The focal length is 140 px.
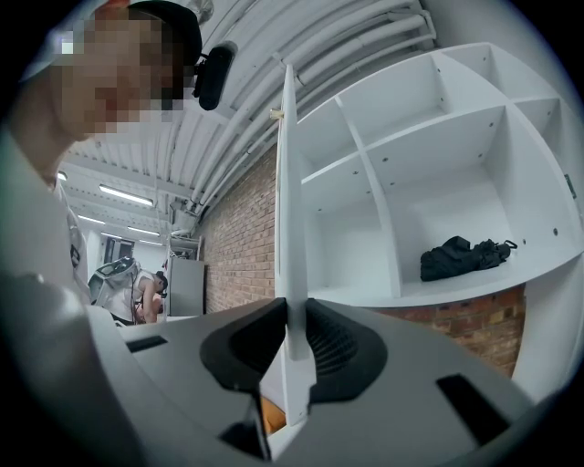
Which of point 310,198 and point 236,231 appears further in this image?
point 236,231

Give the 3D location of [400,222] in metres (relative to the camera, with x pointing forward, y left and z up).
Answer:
(0.385, -0.338, 0.026)

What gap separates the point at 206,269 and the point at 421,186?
102.57 inches

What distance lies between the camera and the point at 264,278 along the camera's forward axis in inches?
36.36

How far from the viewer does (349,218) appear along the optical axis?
0.508 m

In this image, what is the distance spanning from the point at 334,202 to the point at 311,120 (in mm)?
351

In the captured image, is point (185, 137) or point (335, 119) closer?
point (335, 119)

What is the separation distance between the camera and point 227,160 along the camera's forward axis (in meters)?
1.358

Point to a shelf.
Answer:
[402, 293]

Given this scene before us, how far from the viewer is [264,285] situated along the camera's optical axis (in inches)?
35.68

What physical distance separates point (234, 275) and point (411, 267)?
4.457ft

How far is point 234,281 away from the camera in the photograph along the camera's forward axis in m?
1.237

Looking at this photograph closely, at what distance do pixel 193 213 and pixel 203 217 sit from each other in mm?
428

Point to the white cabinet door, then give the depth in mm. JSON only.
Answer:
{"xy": [287, 182], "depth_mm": 129}

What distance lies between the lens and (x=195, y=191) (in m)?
1.838

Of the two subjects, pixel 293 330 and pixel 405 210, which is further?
pixel 405 210

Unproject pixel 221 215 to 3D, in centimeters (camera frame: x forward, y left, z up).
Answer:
(192.0, 110.6, 21.5)

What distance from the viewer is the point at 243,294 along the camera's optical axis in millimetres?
1076

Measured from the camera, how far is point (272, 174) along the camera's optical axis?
3.743 ft
